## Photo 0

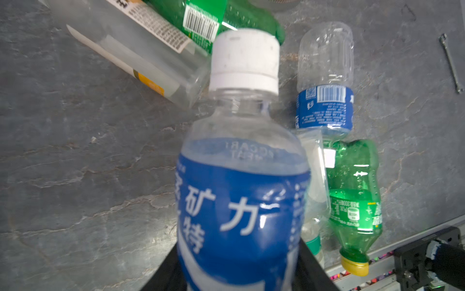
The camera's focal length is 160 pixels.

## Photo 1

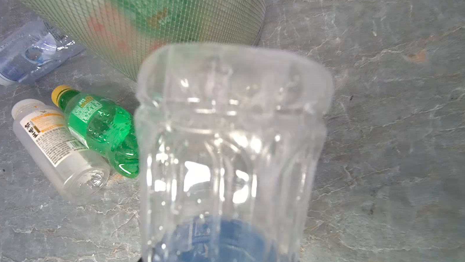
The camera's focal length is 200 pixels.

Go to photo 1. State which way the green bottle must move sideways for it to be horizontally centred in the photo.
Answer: right
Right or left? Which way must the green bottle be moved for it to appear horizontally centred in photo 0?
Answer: left
